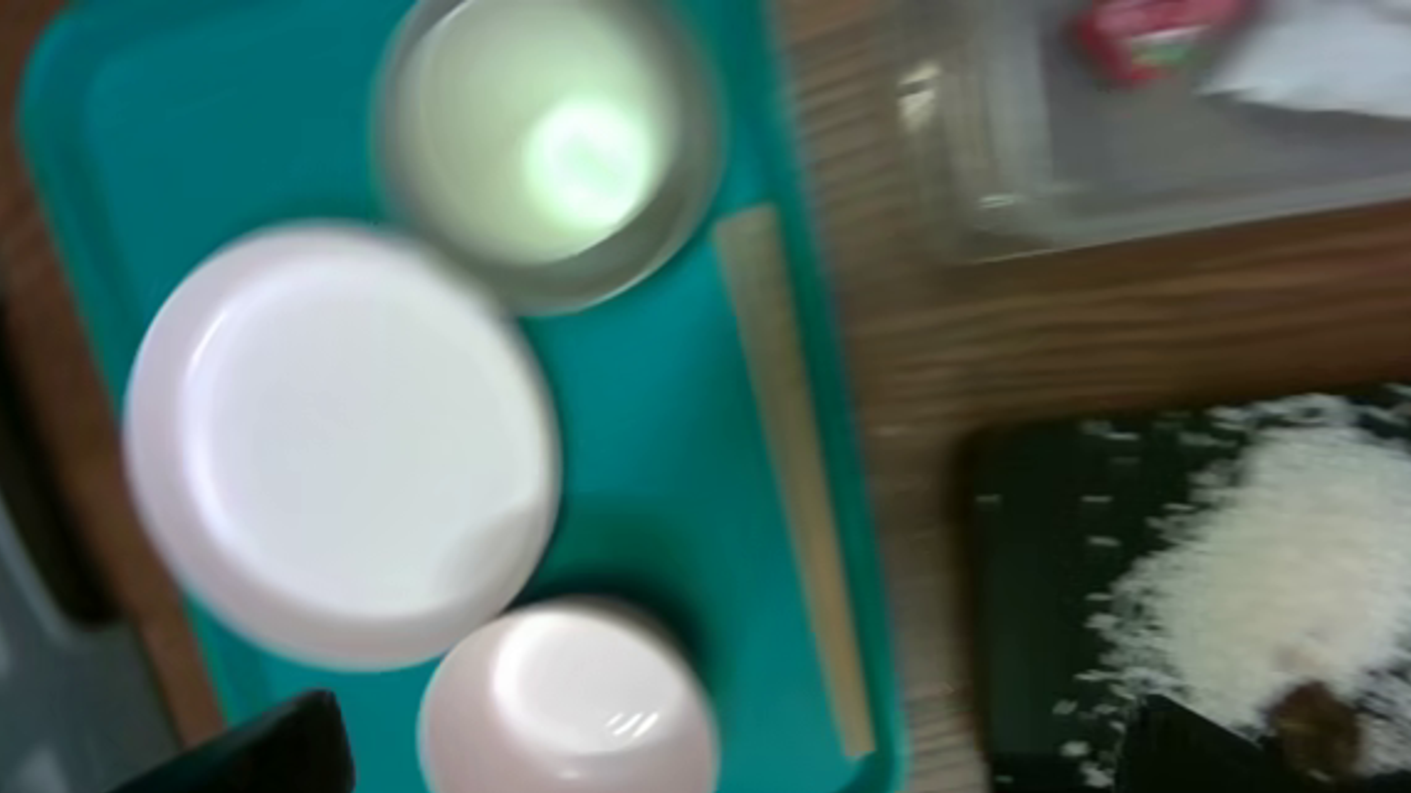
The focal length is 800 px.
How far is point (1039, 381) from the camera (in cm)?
32.4
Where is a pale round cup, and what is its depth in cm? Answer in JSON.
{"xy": [569, 744], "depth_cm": 35.9}
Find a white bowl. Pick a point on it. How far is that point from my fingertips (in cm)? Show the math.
Where the fingertips would meet: at (727, 735), depth ≈ 9.5 cm
White bowl: at (344, 453), depth ≈ 34.2 cm
Ahead = object depth − fingertip depth = 34.2 − 9.5 = 24.7 cm
Right of the fingertips ≈ -16.4 cm
Down from the fingertips ≈ -3.0 cm
Straight-line distance = √(ahead² + right² + down²) = √(24.7² + (-16.4)² + (-3.0)²) = 29.8 cm
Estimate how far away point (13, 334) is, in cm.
35.6
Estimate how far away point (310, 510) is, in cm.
34.8
